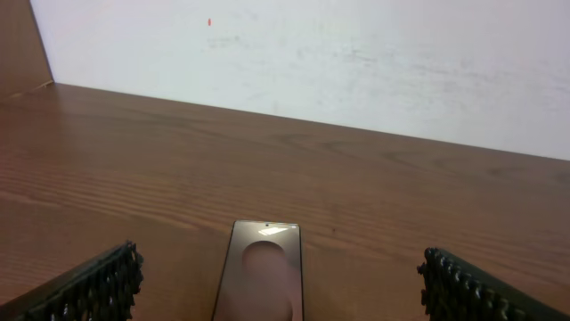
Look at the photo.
From the hand's current position, the phone at (260, 290) is to the left.
To aim directly at the phone at (260, 290), the end effector must shift, in its own camera frame, down.
Only counting the approach direction, the phone at (260, 290) is forward of the fingertip plane by 112 mm.
